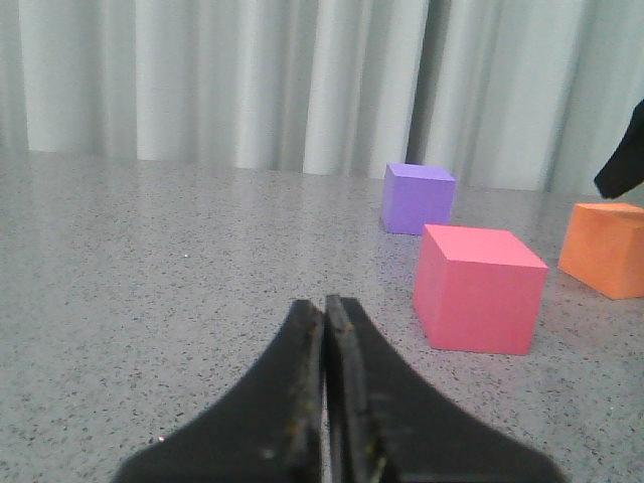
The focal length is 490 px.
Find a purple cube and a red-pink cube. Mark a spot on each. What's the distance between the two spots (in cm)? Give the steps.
Purple cube: at (419, 191), depth ≈ 48.3 cm
Red-pink cube: at (479, 284), depth ≈ 29.0 cm
Difference in the image plane ≈ 6.5 cm
Depth difference = 48.3 - 29.0 = 19.3 cm
Total distance = √(difference in the image plane² + depth difference²) = √(6.5² + 19.3²) = 20.4 cm
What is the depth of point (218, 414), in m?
0.069
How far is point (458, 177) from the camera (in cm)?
75.0
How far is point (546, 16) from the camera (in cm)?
66.4
